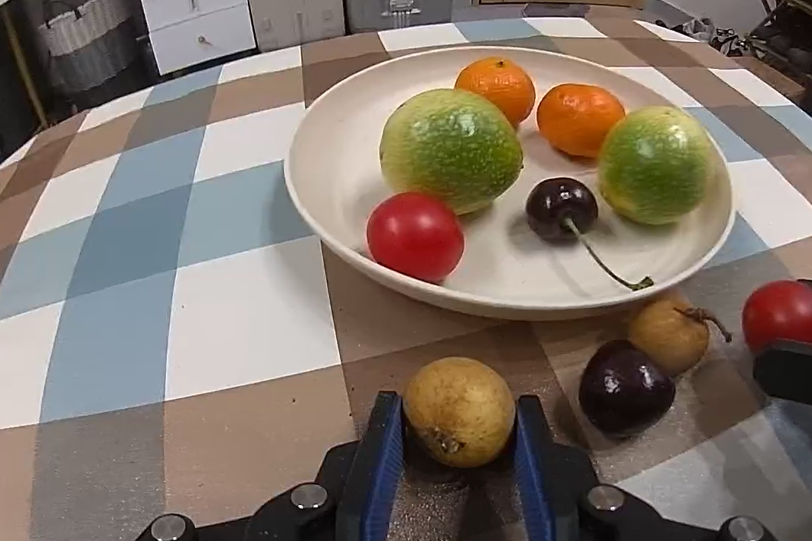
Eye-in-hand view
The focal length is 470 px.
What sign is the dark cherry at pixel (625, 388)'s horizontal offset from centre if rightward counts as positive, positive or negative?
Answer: Positive.
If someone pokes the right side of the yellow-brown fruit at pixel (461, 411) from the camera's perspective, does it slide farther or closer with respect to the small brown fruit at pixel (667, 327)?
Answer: Farther.
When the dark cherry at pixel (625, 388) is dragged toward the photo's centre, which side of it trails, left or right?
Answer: Right.
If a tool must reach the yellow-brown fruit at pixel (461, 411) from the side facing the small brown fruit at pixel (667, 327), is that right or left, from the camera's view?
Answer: Right.
